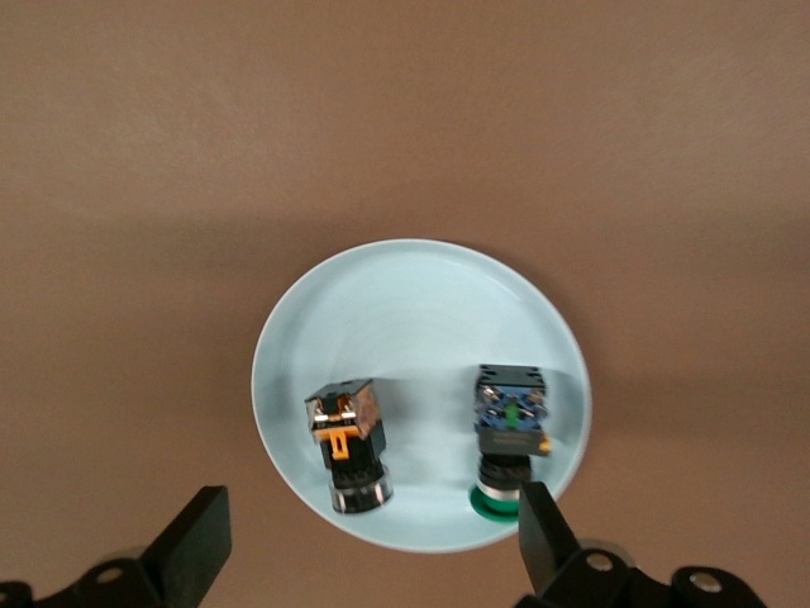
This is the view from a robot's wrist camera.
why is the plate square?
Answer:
the plate isn't square, it's round.
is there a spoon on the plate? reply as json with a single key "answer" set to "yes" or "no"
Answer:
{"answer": "no"}
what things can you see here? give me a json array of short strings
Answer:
["round pale blue plate", "black switch-like part with a green end", "black switch-like part with an orange clip", "brown surface", "black gripper fingers"]
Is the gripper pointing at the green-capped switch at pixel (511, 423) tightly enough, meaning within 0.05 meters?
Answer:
No.
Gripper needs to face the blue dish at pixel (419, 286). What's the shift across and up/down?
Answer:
0.016 meters right / 0.065 meters up.
